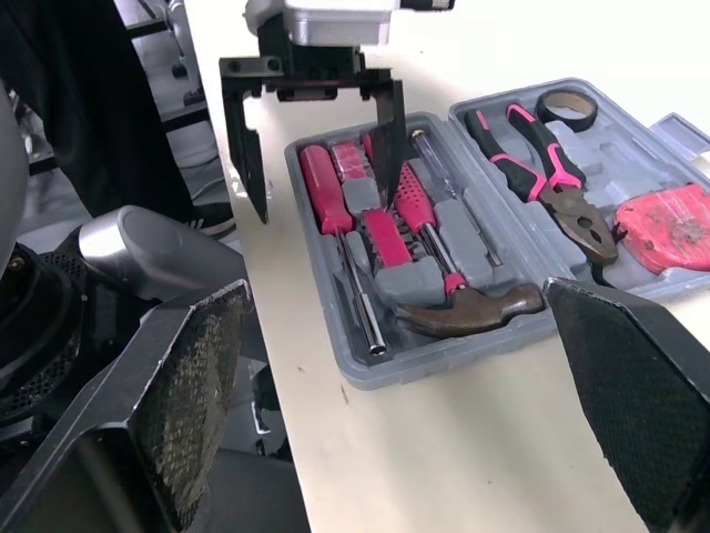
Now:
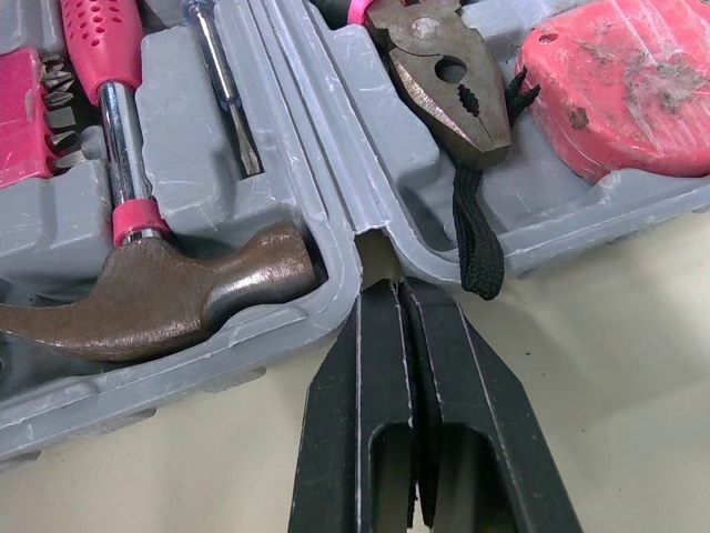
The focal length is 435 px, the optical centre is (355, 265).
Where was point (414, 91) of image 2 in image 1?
[569, 231]
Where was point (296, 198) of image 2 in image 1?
[525, 274]
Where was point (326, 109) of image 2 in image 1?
[534, 238]
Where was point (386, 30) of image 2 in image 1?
[550, 204]
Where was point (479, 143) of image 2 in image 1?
[604, 254]
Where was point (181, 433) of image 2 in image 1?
[483, 373]
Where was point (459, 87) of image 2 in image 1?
[590, 230]
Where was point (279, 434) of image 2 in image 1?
[528, 376]
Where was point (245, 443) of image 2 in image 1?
[513, 379]
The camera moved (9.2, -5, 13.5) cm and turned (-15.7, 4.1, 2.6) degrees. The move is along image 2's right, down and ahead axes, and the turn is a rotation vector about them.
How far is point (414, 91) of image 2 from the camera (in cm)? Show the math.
Match in image 1: (569, 231)
Lens distortion: small
Without the rotation = (569, 231) rotated by (15.7, -4.1, -2.6) degrees = (539, 99)
Parallax in x = 539 - 414 = 125 px
Pixels from centre = 539 - 355 = 184 px
Depth = (focal length * move right - pixels from centre * move ahead) / parallax = (435 * 9.2 - 184 * 13.5) / 125 = (4002 - 2484) / 125 = 1518 / 125 = 12.1 cm
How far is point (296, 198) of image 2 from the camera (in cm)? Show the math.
Match in image 1: (525, 274)
Lens distortion: small
Without the rotation = (525, 274) rotated by (15.7, -4.1, -2.6) degrees = (493, 146)
Parallax in x = 493 - 296 = 197 px
Pixels from centre = 493 - 355 = 138 px
Depth = (focal length * move right - pixels from centre * move ahead) / parallax = (435 * 9.2 - 138 * 13.5) / 197 = (4002 - 1863) / 197 = 2139 / 197 = 10.9 cm
